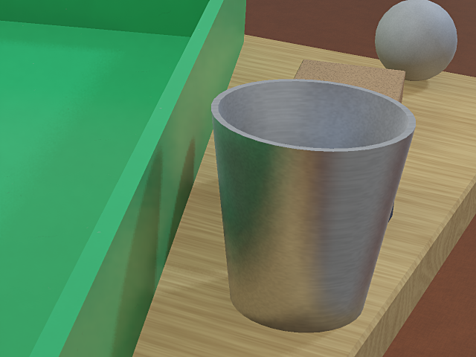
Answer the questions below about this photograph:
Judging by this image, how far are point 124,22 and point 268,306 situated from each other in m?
0.431

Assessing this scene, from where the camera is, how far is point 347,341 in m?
0.495

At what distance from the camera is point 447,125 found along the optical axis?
2.441 feet

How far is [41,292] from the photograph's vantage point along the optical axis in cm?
51.2

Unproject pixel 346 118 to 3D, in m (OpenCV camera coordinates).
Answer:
(0.049, -0.027, 0.528)

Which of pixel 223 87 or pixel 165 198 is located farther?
pixel 223 87

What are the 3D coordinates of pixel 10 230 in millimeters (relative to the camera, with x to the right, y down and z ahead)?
(-110, 25, 566)

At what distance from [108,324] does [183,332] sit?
0.086 meters

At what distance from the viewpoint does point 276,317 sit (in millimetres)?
498

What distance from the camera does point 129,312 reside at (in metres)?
0.456

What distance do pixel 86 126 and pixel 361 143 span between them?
0.741 feet

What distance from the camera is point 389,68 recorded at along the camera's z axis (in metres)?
0.809

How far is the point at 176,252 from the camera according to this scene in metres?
0.561

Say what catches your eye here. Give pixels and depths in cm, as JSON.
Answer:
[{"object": "ball", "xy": [416, 39], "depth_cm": 78.7}]

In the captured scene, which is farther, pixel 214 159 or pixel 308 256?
pixel 214 159

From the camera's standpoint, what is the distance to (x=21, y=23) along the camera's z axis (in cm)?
88.5

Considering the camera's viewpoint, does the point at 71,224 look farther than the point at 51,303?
Yes

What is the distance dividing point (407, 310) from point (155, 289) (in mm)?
129
